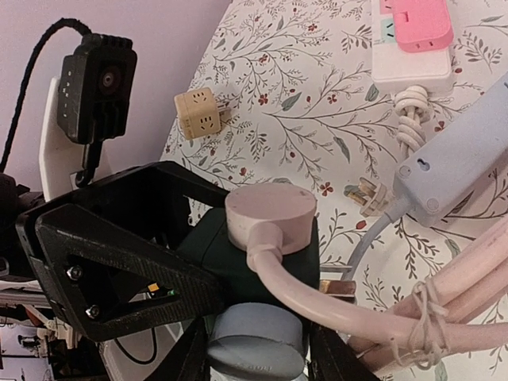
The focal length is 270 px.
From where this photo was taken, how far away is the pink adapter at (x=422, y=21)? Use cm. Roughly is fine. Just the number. 18
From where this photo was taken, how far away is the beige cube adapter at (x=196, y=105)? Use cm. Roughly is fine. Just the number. 37
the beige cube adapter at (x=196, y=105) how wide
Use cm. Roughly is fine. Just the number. 6
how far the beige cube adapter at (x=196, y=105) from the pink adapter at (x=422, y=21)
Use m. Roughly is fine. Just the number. 0.30
